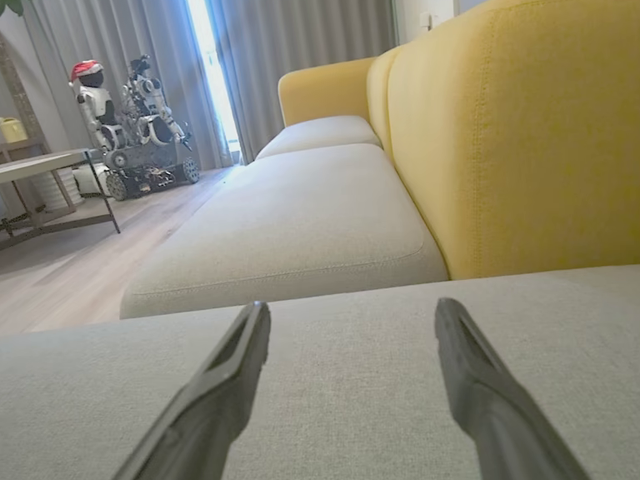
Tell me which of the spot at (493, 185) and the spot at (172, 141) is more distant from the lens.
The spot at (172, 141).
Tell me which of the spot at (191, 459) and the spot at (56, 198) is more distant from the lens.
The spot at (56, 198).
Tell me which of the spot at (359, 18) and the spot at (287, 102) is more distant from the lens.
The spot at (359, 18).
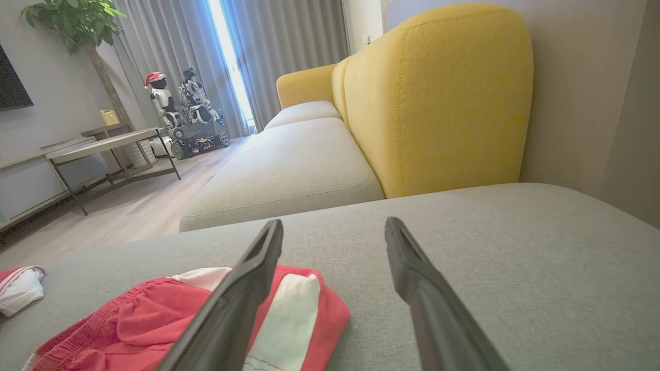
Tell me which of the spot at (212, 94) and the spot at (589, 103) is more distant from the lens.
The spot at (212, 94).
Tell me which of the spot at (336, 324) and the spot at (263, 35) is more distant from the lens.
The spot at (263, 35).
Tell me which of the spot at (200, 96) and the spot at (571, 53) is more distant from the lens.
The spot at (200, 96).
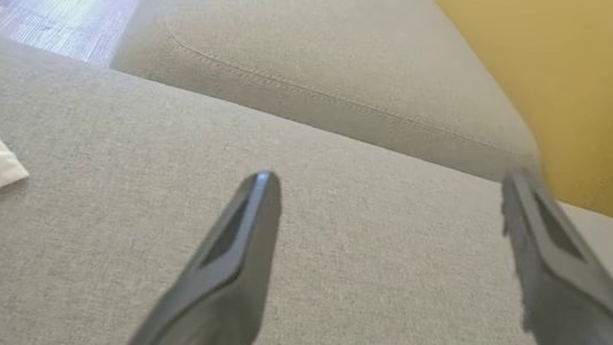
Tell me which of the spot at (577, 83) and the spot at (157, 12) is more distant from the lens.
The spot at (577, 83).
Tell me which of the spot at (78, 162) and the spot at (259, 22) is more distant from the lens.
The spot at (259, 22).
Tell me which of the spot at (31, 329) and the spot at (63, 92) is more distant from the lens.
The spot at (63, 92).
